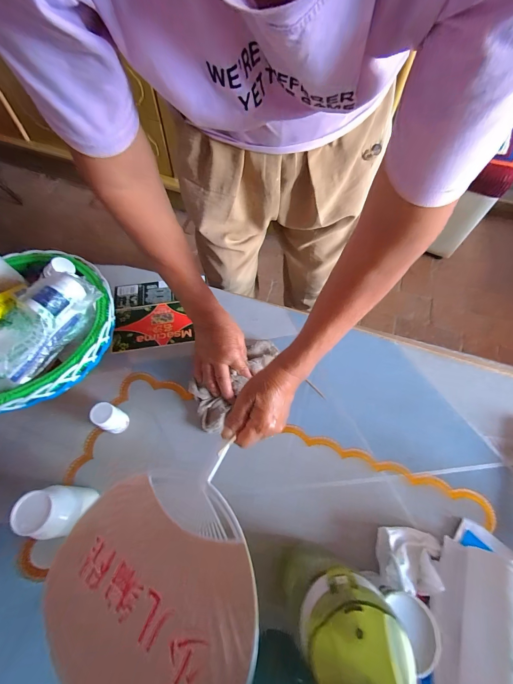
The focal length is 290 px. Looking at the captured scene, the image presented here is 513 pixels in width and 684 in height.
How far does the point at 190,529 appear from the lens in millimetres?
293

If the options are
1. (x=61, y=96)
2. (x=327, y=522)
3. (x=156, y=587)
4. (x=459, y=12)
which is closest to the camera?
(x=459, y=12)

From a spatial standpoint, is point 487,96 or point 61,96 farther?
point 61,96

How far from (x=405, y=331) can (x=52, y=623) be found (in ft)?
3.685

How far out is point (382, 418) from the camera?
1.480ft

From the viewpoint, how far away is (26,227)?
133.4 centimetres

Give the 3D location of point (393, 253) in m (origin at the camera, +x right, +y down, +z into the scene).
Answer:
(0.126, -0.082, 0.265)

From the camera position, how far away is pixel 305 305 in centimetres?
74.3

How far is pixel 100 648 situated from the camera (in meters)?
0.267

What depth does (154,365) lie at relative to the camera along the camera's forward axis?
48.7 cm

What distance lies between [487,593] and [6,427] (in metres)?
0.655

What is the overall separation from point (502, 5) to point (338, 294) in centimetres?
20.3

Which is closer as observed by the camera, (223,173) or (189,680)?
(189,680)

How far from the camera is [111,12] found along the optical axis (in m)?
0.172

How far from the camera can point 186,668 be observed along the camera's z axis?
24.1 centimetres

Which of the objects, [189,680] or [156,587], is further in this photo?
[156,587]

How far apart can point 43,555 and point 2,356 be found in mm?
255

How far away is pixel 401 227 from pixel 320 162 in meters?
0.258

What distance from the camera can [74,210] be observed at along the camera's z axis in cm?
145.0

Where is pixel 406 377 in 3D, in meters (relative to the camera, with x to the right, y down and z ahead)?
(0.256, 0.061, 0.490)

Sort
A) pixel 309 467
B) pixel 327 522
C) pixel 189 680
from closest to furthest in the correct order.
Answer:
pixel 189 680, pixel 327 522, pixel 309 467

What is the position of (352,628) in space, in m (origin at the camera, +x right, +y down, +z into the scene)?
(0.057, 0.172, 0.172)

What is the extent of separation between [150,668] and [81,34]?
1.539 feet
